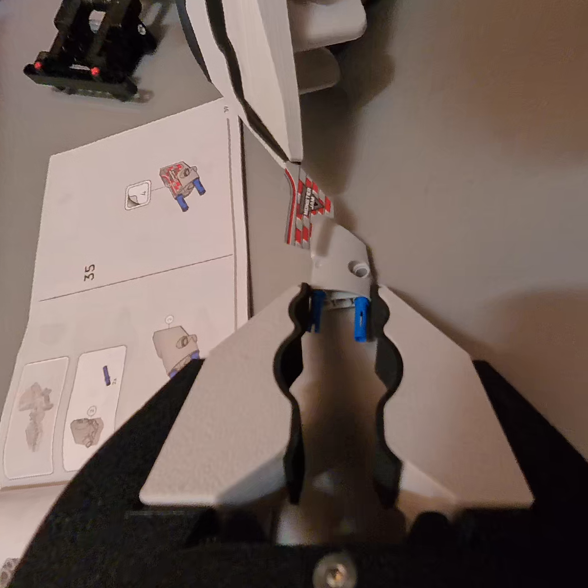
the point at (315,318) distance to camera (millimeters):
150
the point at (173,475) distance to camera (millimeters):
68
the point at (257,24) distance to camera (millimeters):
134
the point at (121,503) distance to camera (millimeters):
64
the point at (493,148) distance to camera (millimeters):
157
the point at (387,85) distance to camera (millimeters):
188
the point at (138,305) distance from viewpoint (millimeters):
192
